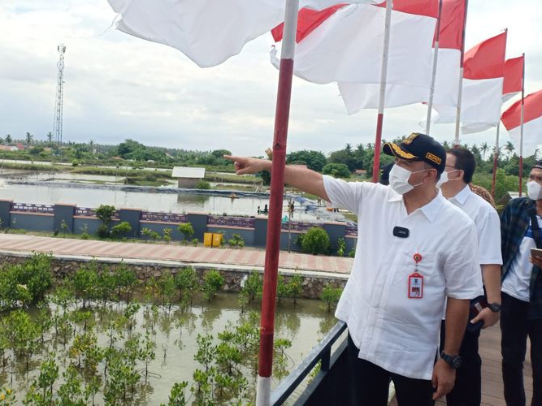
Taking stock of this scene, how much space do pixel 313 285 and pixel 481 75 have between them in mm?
4708

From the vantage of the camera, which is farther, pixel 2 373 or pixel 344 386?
pixel 2 373

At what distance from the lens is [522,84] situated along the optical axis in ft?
24.0

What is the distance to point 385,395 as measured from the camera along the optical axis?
1.55 metres

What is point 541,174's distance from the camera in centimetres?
212

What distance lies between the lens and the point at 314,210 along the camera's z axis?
22.8m

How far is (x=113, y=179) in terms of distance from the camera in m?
41.0

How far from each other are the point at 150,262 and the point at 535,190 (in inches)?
297

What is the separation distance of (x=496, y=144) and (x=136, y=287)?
7523 mm

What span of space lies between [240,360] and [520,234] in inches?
150

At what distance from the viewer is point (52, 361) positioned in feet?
13.9

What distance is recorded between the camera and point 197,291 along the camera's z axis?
8.34 m

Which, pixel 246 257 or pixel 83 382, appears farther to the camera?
pixel 246 257

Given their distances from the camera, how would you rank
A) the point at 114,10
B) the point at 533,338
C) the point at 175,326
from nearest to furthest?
the point at 114,10 → the point at 533,338 → the point at 175,326

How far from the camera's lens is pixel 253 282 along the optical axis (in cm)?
785

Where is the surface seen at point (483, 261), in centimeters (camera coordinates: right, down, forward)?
(89, 25, 187)

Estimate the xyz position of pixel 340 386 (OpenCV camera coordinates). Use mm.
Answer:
(333, 879, 2117)

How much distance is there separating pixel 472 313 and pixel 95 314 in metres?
6.67

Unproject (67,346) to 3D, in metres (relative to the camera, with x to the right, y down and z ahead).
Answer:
(-2.74, 1.93, 5.89)

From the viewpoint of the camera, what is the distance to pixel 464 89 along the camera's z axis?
5.86 meters

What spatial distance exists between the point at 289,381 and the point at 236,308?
6481 mm

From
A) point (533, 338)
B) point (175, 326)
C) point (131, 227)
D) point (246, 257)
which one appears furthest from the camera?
point (131, 227)
